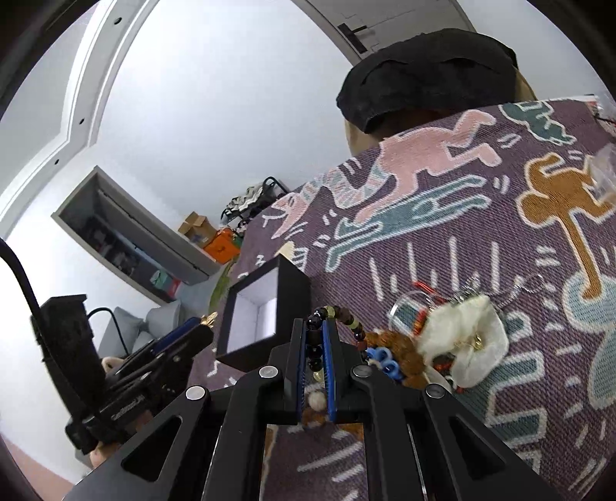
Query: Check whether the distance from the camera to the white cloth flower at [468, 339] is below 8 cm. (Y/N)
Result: N
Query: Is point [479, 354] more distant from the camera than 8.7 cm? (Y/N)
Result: Y
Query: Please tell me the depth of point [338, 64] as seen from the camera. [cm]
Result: 106.6 cm
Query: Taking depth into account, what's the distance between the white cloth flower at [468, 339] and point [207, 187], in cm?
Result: 231.9 cm
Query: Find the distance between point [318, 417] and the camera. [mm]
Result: 189 mm
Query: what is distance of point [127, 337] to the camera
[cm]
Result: 149.5 cm
